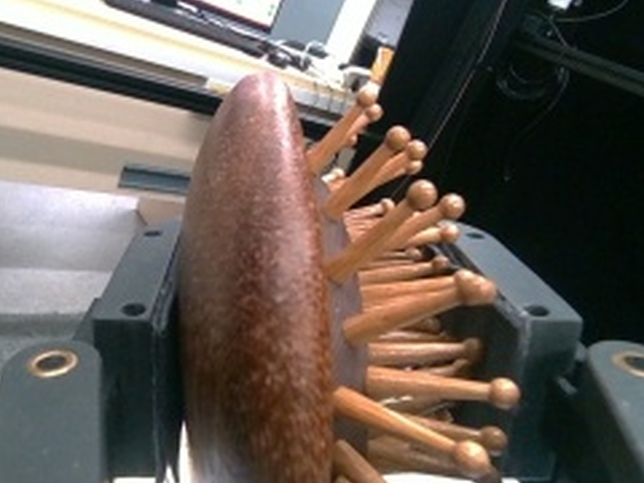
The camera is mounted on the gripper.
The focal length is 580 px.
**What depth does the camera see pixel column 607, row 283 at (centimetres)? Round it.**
130 cm

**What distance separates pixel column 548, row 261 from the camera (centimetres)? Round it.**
141 cm

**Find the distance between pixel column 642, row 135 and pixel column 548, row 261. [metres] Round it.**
0.33 m

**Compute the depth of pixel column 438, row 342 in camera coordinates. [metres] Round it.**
0.10 m

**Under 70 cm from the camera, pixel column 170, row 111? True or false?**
False

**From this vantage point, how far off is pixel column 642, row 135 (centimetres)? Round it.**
125 cm

